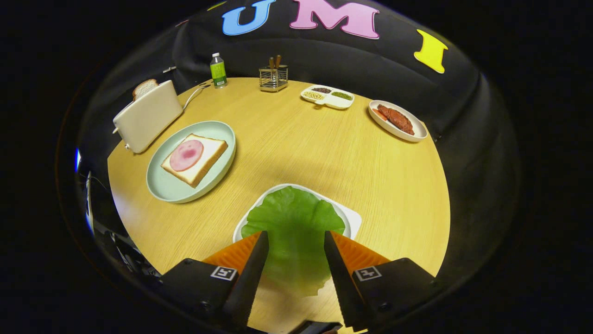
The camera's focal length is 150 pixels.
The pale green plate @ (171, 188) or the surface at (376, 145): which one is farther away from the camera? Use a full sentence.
When the pale green plate @ (171, 188) and the surface at (376, 145) are compared by camera distance, the farther is the surface at (376, 145).
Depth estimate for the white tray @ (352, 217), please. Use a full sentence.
The depth of the white tray @ (352, 217) is 7.9 inches.
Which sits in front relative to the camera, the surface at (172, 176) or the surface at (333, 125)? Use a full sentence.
Comparing the surface at (172, 176) with the surface at (333, 125), the nearer to the camera is the surface at (172, 176).
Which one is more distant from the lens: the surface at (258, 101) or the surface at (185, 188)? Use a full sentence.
Of the pair the surface at (258, 101) and the surface at (185, 188), the one farther out is the surface at (258, 101).
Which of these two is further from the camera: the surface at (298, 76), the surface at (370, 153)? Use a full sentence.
Seen from the camera, of the surface at (298, 76) and the surface at (370, 153) the further one is the surface at (298, 76).
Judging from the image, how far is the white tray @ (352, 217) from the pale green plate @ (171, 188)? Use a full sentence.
The vector from the white tray @ (352, 217) to the pale green plate @ (171, 188) has a length of 12.0 inches.
